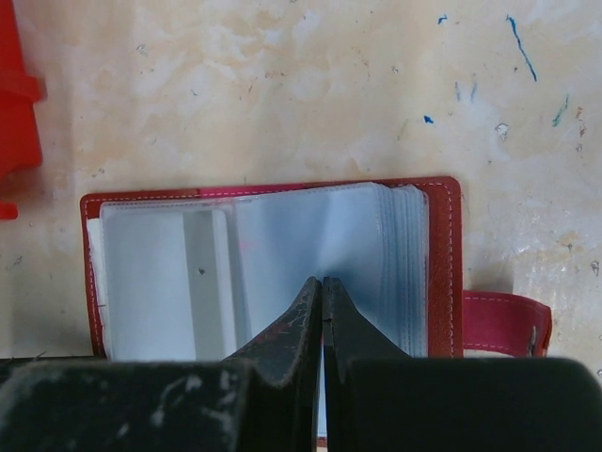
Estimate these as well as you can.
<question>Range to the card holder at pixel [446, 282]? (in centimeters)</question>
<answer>About 14.4cm</answer>
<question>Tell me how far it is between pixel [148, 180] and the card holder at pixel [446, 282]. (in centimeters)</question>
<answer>About 13.0cm</answer>
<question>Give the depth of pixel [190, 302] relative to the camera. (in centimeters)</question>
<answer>About 17.2cm</answer>
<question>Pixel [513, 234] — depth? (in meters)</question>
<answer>About 0.137m</answer>
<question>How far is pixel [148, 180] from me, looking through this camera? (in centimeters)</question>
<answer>About 18.0cm</answer>
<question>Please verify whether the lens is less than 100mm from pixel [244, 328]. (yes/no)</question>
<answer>No</answer>
